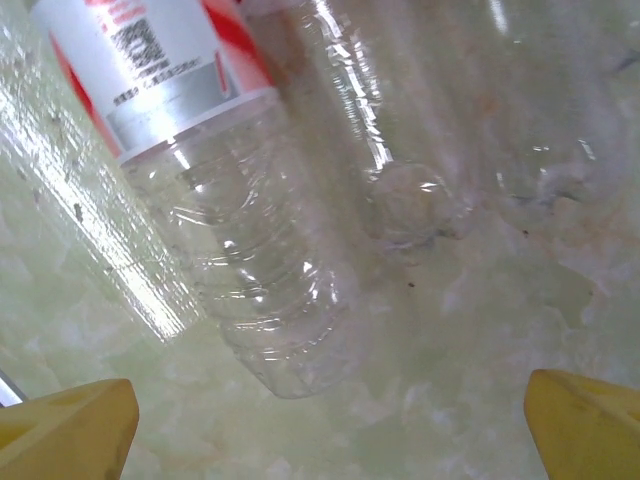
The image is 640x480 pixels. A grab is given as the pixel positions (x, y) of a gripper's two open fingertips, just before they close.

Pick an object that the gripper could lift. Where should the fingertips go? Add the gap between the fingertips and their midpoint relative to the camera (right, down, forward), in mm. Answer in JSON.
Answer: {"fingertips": [[511, 140], [564, 214]], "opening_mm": 53, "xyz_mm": [112, -32, 200]}

